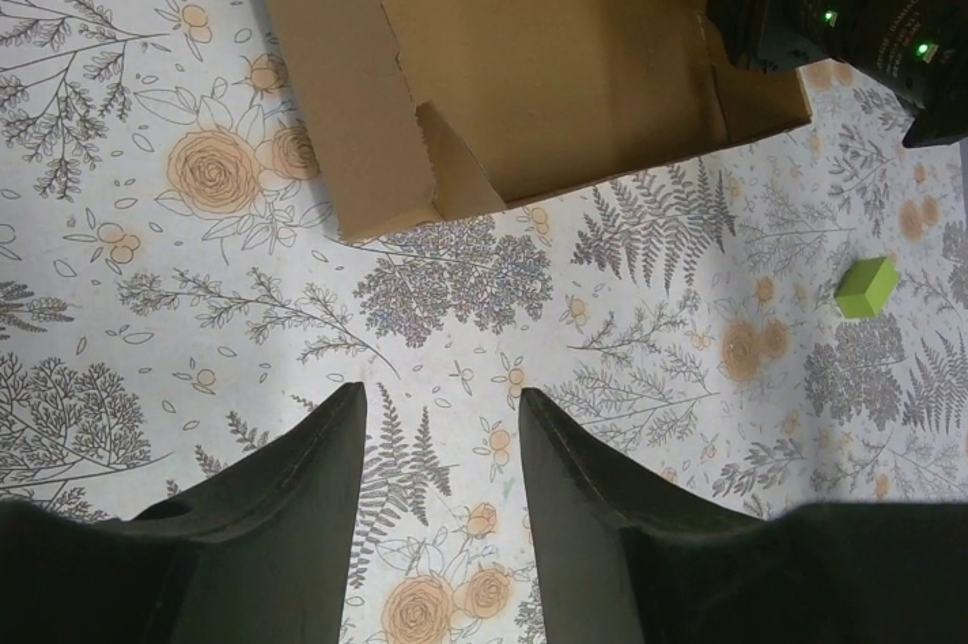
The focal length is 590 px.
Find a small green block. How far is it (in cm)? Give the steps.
Pixel: (869, 283)
Edge pixels: (851, 318), (881, 258)
Size in pixels = √((881 − 851)² + (318 − 258)²) = 67 px
Physical size ≈ 5.5 cm
Distance from the camera = focal length × physical size ÷ size in pixels = 590 × 5.5 ÷ 67 = 48.4 cm
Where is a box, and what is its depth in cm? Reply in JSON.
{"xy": [488, 99], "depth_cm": 32.8}
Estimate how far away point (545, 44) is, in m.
0.350
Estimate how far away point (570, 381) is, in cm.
34.8
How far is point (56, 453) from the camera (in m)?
0.229
